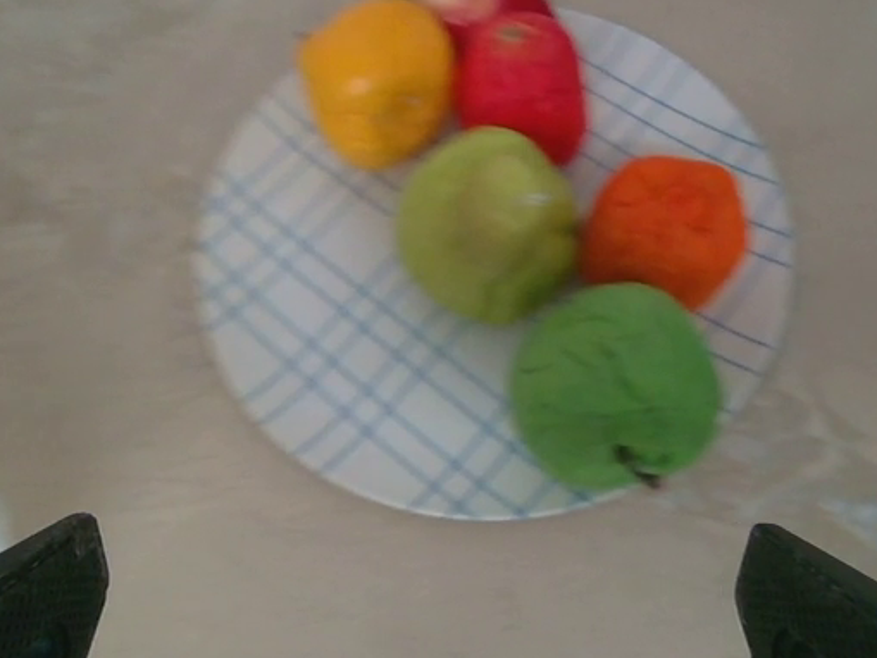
Prompt: Is the width of the green pear-shaped fruit at [486, 217] above 14 cm?
Response: No.

Prompt: Order the plate at [376, 386] and the green pear-shaped fruit at [486, 217] by distance to the camera: which is closest?
Response: The green pear-shaped fruit.

